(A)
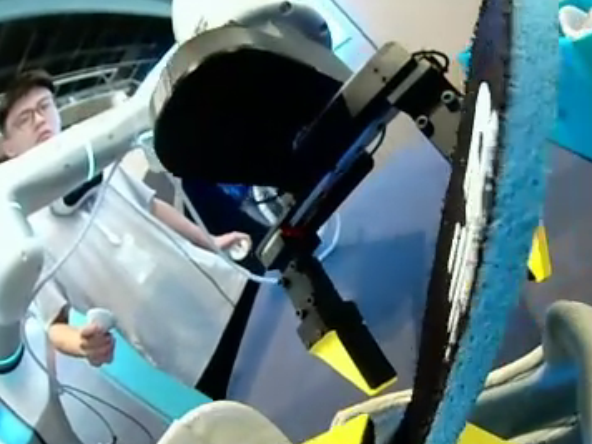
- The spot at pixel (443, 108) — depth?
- 12.0 centimetres
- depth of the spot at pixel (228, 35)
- 12.5 centimetres
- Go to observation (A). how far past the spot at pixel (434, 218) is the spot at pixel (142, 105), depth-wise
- 16.1 centimetres
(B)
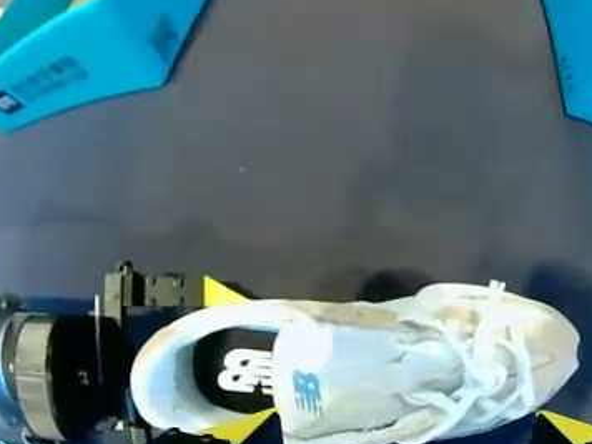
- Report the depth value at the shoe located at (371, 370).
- 15.5 centimetres
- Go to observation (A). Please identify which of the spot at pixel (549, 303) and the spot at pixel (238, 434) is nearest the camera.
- the spot at pixel (238, 434)
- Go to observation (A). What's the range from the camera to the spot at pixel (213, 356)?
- 86.7 centimetres
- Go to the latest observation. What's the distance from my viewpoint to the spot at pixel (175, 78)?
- 34.2 centimetres
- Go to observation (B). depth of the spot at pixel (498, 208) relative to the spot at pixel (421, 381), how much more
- 10.0 centimetres
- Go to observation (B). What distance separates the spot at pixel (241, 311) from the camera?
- 18.3 centimetres
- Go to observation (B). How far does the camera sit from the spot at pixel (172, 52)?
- 33.6 centimetres
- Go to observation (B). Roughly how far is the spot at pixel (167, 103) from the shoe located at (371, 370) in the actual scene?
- 31.7 centimetres
